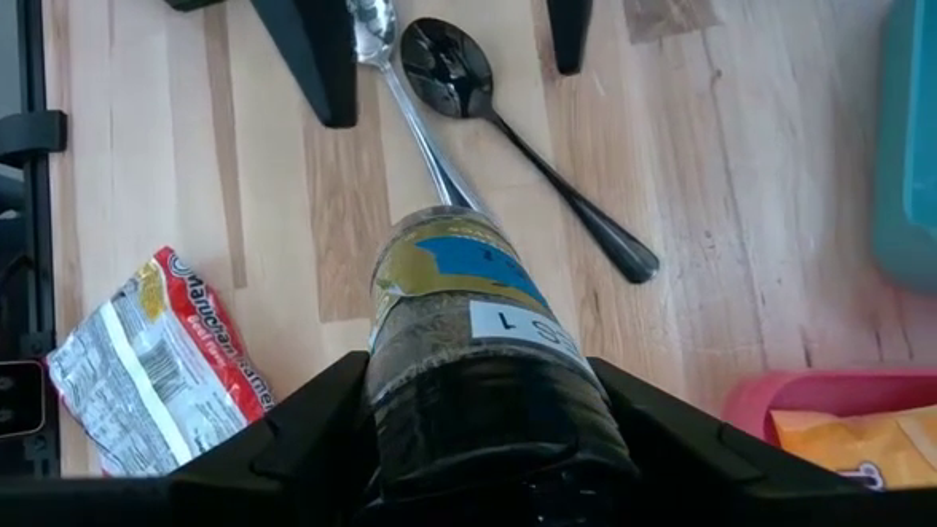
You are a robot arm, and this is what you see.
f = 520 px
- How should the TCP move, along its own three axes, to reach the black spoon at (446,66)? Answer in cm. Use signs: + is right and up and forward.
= (-0.1, +6.9, +18.1)
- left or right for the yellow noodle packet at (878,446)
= right
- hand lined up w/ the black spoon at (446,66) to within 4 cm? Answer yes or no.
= no
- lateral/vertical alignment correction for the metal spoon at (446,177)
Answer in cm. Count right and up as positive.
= (-0.1, +1.6)
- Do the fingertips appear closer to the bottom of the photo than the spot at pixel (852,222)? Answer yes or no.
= yes
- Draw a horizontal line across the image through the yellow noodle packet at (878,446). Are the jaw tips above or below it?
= above
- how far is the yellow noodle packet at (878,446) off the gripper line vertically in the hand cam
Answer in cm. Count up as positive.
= -6.6
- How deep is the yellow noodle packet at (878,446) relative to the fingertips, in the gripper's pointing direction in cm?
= 6.3
